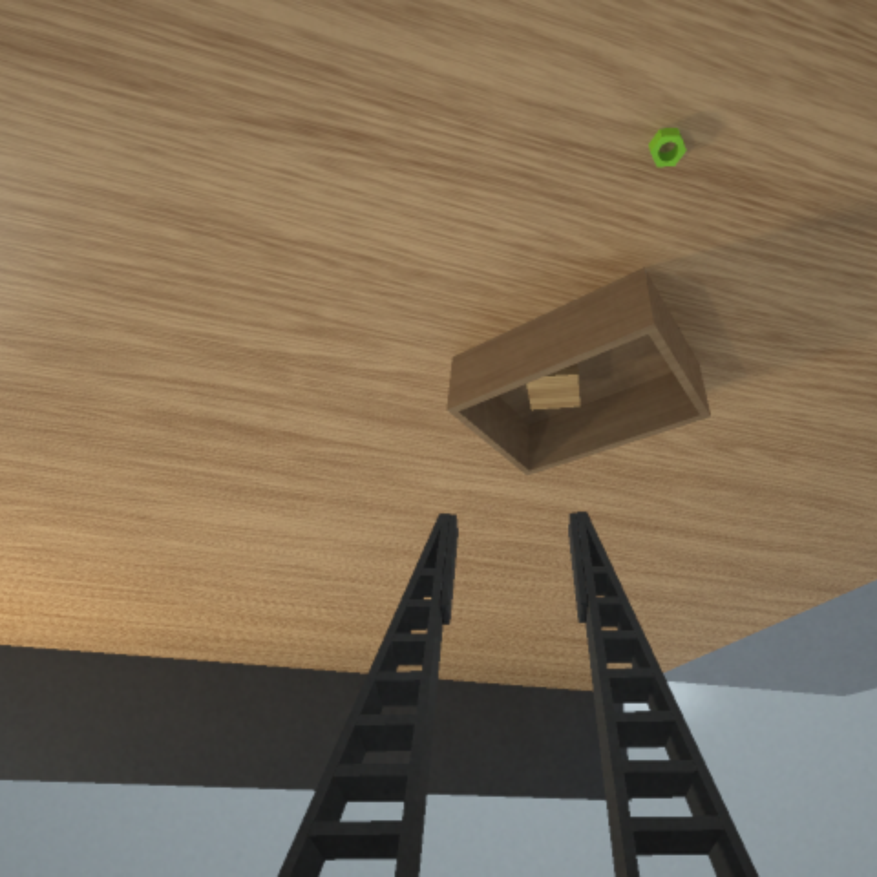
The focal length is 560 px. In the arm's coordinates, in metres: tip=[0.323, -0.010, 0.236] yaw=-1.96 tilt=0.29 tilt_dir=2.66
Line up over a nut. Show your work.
Nut: pixel (662, 139)
Going straight down, the gripper lands at: (521, 150)
Error right in the image ≈ 0.058 m
Error up in the image ≈ 0.009 m
Image right, in the arm's axes = (cos(yaw), sin(yaw)) = (cos(-1.96), sin(-1.96)) = (-0.379, -0.925)
Image up, in the arm's axes = (-sin(yaw), cos(yaw)) = (0.925, -0.379)
Move = error right × image right + error up × image up = 0.058 × (-0.379, -0.925) + 0.009 × (0.925, -0.379) = (-0.014, -0.057) m
Goal = tip + move = (0.323, -0.010) + (-0.014, -0.057) = (0.309, -0.067) m
Distance to move = √((-0.014)² + (-0.057)²) = 0.059 m
Lined up before the move (within 0.02 m)? 0.059 ≥ 0.02, so no
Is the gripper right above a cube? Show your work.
Cube: pixel (556, 390)
Going straight down, the gripper lands at: (521, 150)
Error right in the image ≈ 0.022 m
Error up in the image ≈ -0.122 m
Image right, in the arm's axes = (cos(yaw), sin(yaw)) = (cos(-1.96), sin(-1.96)) = (-0.379, -0.925)
Image up, in the arm's axes = (-sin(yaw), cos(yaw)) = (0.925, -0.379)
Move = error right × image right + error up × image up = 0.022 × (-0.379, -0.925) + (-0.122) × (0.925, -0.379) = (-0.121, 0.026) m
Goal = tip + move = (0.323, -0.010) + (-0.121, 0.026) = (0.202, 0.016) m
Distance to move = √((-0.121)² + 0.026²) = 0.124 m
Lined up (within 0.02 m)? 0.124 ≥ 0.02, so no
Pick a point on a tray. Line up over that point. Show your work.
Tray: pixel (609, 380)
Going straight down, the gripper lands at: (521, 150)
Error right in the image ≈ 0.058 m
Error up in the image ≈ -0.147 m
Image right, in the arm's axes = (cos(yaw), sin(yaw)) = (cos(-1.96), sin(-1.96)) = (-0.379, -0.925)
Image up, in the arm's axes = (-sin(yaw), cos(yaw)) = (0.925, -0.379)
Move = error right × image right + error up × image up = 0.058 × (-0.379, -0.925) + (-0.147) × (0.925, -0.379) = (-0.158, 0.002) m
Goal = tip + move = (0.323, -0.010) + (-0.158, 0.002) = (0.165, -0.008) m
Distance to move = √((-0.158)² + 0.002²) = 0.158 m
Lined up before the move (within 0.02 m)? 0.158 ≥ 0.02, so no
